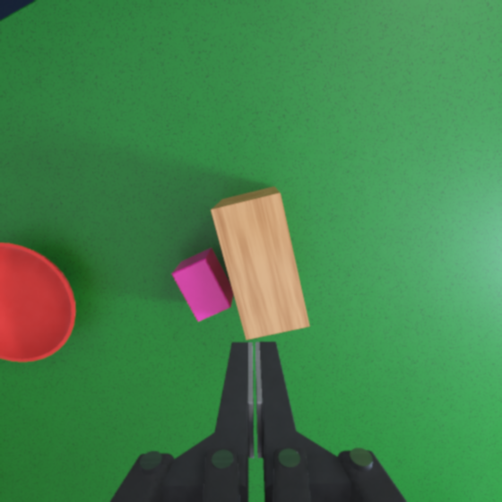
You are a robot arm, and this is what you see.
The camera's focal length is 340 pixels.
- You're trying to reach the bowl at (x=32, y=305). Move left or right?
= left
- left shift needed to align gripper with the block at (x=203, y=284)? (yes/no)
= Yes.
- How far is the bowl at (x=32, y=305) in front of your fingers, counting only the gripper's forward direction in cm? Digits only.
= 18.6
